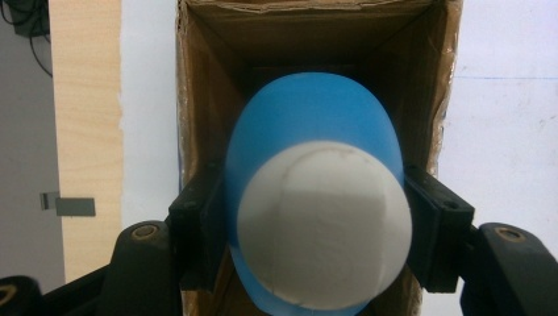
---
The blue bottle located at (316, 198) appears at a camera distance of 62 millimetres.
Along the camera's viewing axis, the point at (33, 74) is 1022 millimetres out.
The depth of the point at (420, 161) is 88 millimetres.
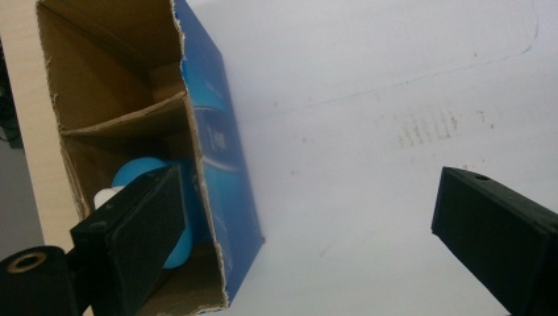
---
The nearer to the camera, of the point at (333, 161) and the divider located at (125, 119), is the divider located at (125, 119).
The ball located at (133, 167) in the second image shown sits 193 millimetres from the camera.
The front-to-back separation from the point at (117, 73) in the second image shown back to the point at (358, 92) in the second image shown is 58 millimetres.
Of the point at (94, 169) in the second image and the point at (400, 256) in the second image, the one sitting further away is the point at (400, 256) in the second image.
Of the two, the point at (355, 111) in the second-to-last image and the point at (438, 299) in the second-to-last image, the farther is the point at (438, 299) in the second-to-last image.
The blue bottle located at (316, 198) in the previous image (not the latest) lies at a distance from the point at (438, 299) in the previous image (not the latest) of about 277 millimetres.
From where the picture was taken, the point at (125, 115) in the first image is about 281 millimetres away.
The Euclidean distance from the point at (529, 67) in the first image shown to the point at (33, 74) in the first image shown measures 1367 millimetres.
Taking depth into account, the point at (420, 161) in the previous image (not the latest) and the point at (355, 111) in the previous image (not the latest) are 27 millimetres apart.
